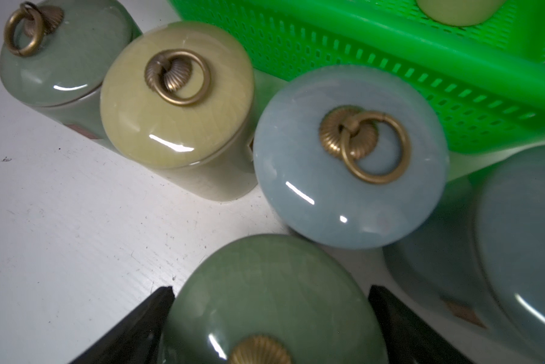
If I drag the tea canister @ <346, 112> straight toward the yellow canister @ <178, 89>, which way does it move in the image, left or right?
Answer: left
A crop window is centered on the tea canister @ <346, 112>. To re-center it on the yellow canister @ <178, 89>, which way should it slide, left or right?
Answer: left
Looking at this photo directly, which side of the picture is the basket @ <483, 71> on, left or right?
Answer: right
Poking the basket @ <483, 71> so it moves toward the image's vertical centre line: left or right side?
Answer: right
